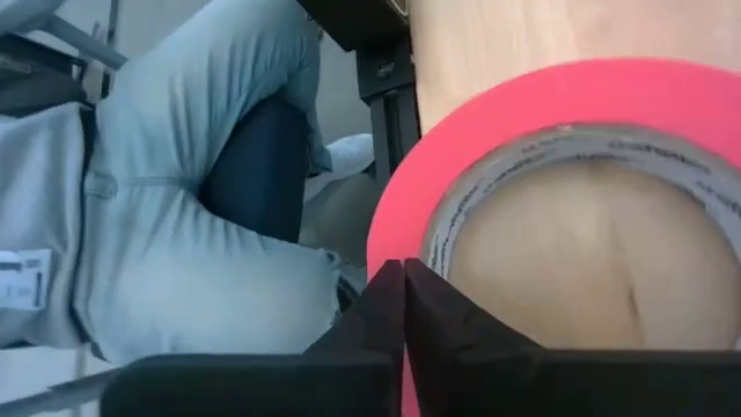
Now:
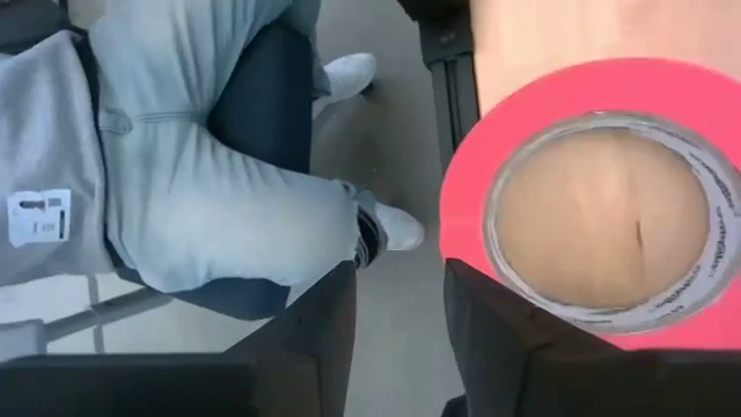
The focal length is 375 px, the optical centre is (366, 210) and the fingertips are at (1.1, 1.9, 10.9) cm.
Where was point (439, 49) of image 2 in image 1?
[377, 81]
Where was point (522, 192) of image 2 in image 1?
[479, 245]
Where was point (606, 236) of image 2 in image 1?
[586, 303]
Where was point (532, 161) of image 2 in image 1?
[488, 207]
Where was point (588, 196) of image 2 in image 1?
[559, 250]
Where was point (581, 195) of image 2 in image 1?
[550, 249]
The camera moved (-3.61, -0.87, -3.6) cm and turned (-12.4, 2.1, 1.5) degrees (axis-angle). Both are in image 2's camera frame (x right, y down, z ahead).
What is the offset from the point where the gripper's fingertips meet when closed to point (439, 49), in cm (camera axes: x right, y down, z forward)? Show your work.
Same point in image 1: (377, 81)
Lens distortion: small
Without the rotation = (377, 81) rotated by (12.4, -2.1, -1.5) degrees = (359, -19)
Shift in x = 359 - 439 = -80 px
Pixels from centre = 359 - 366 = -7 px
Depth = (focal length × move right - pixels from centre × move ahead) / shift = (375 × (-3.61) - (-7) × (-3.6)) / (-80) = (-1353.75 - 25.2) / (-80) = -1378.95 / (-80) = 17.2 cm
Right of the camera = (x - centre x) × depth / focal length = (439 - 366) × 17.2 / 375 = 3.3 cm
Down from the camera = (y - centre y) × depth / focal length = (49 - 210) × 17.2 / 375 = -7.4 cm
From the fingertips = (right, down, depth) - fingertips = (3.3, -7.4, 17.2) - (1.1, 1.9, 10.9) = (2.2, -9.3, 6.3) cm
If I closed now, would that point be between the fingertips? no
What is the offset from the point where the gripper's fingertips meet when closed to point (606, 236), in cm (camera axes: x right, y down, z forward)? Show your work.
Same point in image 1: (586, 303)
Lens distortion: small
Without the rotation = (586, 303) rotated by (12.4, -2.1, -1.5) degrees = (563, 214)
Shift in x = 563 - 606 = -43 px
Pixels from centre = 563 - 366 = 197 px
Depth = (focal length × move right - pixels from centre × move ahead) / shift = (375 × (-3.61) - 197 × (-3.6)) / (-43) = (-1353.75 - (-709.2)) / (-43) = -644.55 / (-43) = 15.0 cm
Right of the camera = (x - centre x) × depth / focal length = (606 - 366) × 15.0 / 375 = 9.6 cm
Down from the camera = (y - centre y) × depth / focal length = (236 - 210) × 15.0 / 375 = 1.0 cm
From the fingertips = (right, down, depth) - fingertips = (9.6, 1.0, 15.0) - (1.1, 1.9, 10.9) = (8.5, -0.9, 4.1) cm
If I closed now, would that point be between the fingertips? no
